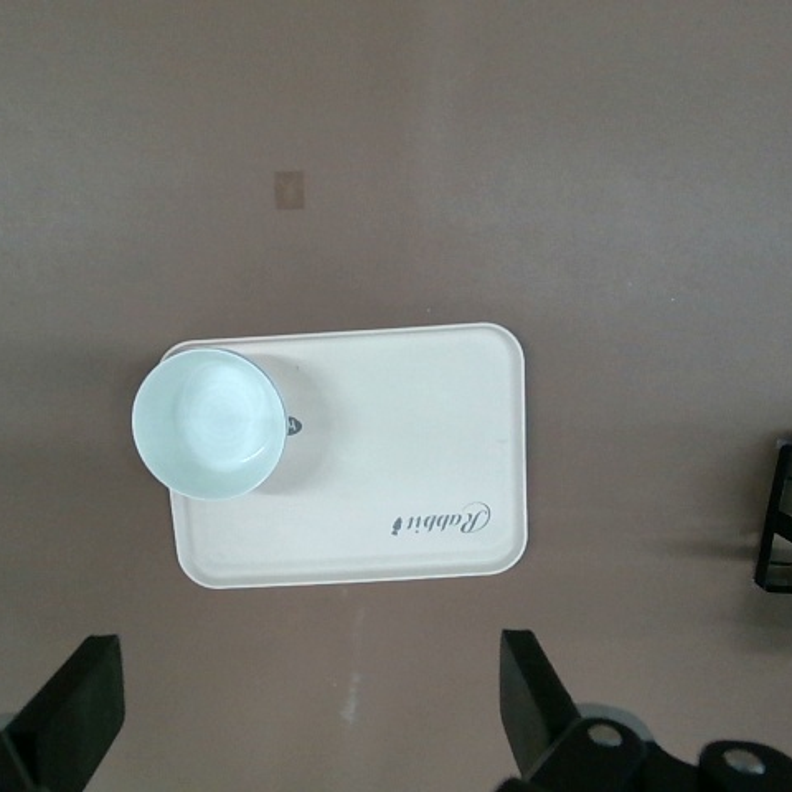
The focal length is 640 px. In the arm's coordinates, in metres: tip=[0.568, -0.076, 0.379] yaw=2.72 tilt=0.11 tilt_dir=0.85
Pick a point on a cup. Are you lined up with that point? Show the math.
Cup: at (212, 421)
Going straight down, the gripper lands at: (357, 388)
Offset right in the picture ~ -0.122 m
Offset up in the picture ~ -0.024 m
Picture right, in the arm's axes = (cos(yaw), sin(yaw)) = (cos(2.72), sin(2.72)) = (-0.912, 0.409)
Picture up, in the arm's axes = (-sin(yaw), cos(yaw)) = (-0.409, -0.912)
Move = offset right * picture right + offset up * picture up = -0.122 * (-0.912, 0.409) + (-0.024) * (-0.409, -0.912) = (0.121, -0.028) m
Goal = tip + move = (0.568, -0.076) + (0.121, -0.028) = (0.689, -0.104) m
Length of the move = sqrt(0.121**2 + (-0.028)**2) = 0.124 m
Lined up (within 0.02 m)? 0.124 >= 0.02, so no
